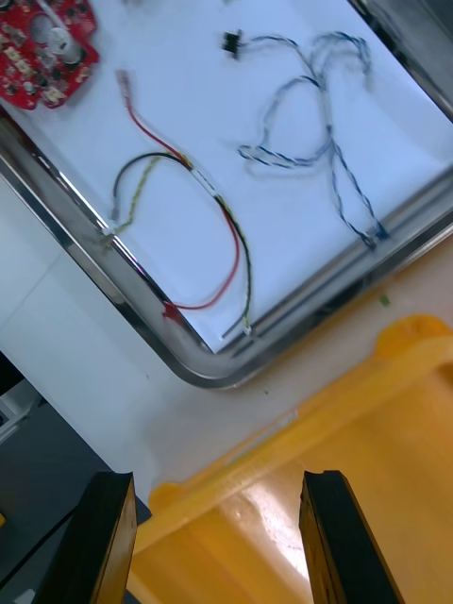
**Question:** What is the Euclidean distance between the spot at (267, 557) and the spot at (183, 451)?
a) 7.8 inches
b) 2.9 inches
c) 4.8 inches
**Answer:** c

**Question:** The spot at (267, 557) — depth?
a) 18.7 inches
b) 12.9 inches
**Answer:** b

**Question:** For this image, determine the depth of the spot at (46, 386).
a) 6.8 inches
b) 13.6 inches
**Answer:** b

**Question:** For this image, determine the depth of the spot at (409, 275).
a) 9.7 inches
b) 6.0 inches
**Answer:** a

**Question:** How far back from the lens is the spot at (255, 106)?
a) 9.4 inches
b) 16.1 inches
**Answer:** a

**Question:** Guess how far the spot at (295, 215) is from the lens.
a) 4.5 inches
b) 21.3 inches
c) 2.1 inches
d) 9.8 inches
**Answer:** d

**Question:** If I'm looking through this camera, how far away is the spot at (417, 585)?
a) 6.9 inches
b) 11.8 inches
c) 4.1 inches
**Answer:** b

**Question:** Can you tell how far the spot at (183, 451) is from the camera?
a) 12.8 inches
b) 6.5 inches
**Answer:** a

